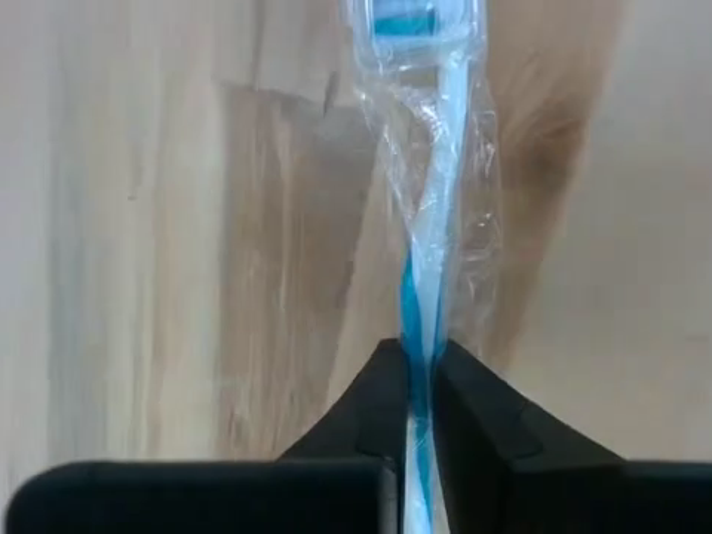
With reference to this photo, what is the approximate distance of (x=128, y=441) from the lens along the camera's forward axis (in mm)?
155

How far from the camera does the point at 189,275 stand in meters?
0.133

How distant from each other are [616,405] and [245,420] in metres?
0.101

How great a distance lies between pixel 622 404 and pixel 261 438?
99mm

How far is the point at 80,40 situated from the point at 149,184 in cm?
3.8

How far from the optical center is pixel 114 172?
13.0 centimetres

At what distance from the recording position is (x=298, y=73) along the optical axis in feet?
0.367

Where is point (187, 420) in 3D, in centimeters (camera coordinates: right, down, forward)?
(-5.1, 4.6, 14.7)

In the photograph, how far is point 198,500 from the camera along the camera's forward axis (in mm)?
34

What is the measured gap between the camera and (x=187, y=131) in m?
0.122

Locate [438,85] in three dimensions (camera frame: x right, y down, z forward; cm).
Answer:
(1.8, -4.0, 10.5)

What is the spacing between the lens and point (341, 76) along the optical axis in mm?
110

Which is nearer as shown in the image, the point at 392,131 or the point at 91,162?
the point at 392,131

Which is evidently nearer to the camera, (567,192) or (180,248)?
(567,192)

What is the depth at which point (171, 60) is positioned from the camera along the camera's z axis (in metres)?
0.118
